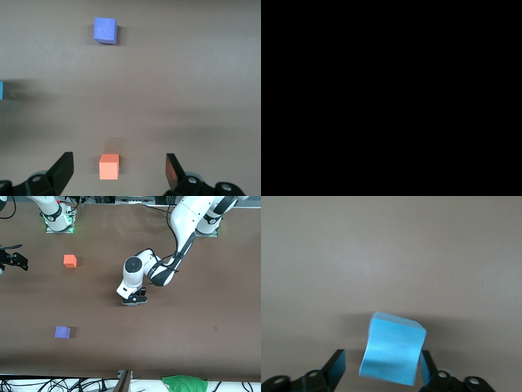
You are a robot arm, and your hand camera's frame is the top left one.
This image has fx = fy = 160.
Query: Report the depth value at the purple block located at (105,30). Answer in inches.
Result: 18.2 in or so.
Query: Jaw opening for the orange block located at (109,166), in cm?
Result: 6.6 cm wide.
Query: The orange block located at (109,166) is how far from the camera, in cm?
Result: 52.9 cm.
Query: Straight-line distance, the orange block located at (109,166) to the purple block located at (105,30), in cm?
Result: I'd say 43.4 cm.
